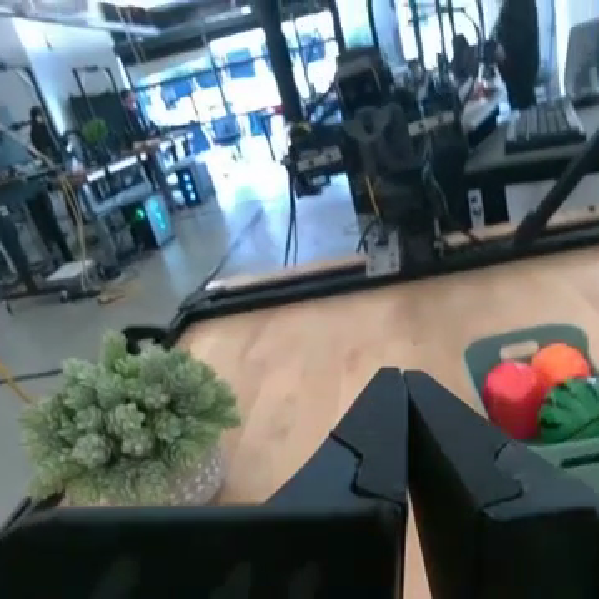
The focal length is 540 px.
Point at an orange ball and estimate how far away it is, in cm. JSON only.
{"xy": [559, 363], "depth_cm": 43.2}
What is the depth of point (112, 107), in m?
4.64
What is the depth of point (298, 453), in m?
0.48
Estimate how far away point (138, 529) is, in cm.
3.6
